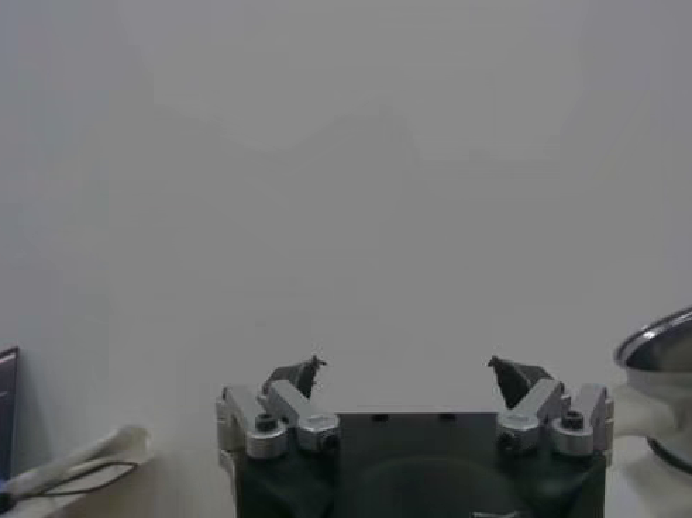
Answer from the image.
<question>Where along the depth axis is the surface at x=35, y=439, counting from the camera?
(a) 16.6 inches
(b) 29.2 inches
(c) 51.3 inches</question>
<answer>b</answer>
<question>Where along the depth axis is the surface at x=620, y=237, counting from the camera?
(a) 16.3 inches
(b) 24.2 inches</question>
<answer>b</answer>
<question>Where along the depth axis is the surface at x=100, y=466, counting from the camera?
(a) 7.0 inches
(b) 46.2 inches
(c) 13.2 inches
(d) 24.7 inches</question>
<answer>d</answer>
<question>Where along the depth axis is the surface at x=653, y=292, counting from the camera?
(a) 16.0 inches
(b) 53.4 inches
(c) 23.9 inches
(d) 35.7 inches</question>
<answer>c</answer>
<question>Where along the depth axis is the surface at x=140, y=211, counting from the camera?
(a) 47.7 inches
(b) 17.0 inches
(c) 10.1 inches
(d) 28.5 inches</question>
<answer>d</answer>
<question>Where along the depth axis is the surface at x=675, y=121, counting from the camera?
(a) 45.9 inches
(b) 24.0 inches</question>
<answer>b</answer>
